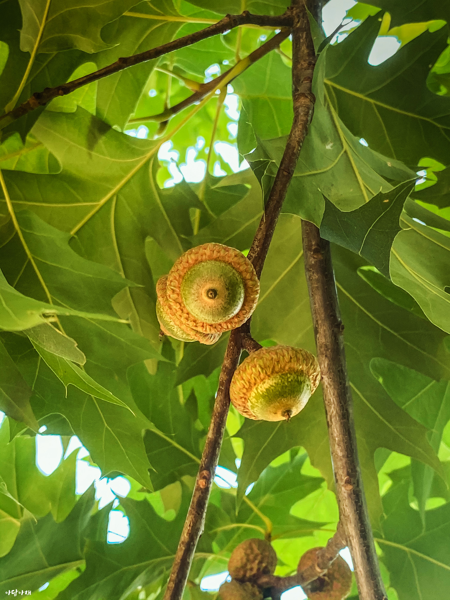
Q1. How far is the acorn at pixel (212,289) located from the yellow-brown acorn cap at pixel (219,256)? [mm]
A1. around 8 mm

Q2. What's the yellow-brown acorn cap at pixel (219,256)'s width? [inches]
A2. around 0.8 in

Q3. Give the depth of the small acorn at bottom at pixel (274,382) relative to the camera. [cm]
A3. around 16.6 cm

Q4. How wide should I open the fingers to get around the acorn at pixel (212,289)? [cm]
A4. around 1.9 cm

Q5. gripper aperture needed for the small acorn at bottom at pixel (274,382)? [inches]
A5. around 0.8 in

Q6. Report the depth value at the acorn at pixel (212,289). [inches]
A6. around 6.5 in

